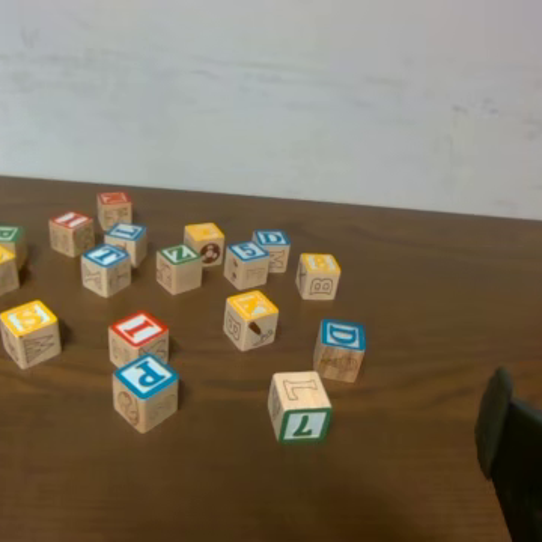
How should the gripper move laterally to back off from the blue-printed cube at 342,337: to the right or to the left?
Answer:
left
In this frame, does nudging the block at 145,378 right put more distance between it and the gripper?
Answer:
no
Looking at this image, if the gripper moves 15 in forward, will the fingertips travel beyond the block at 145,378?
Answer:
yes
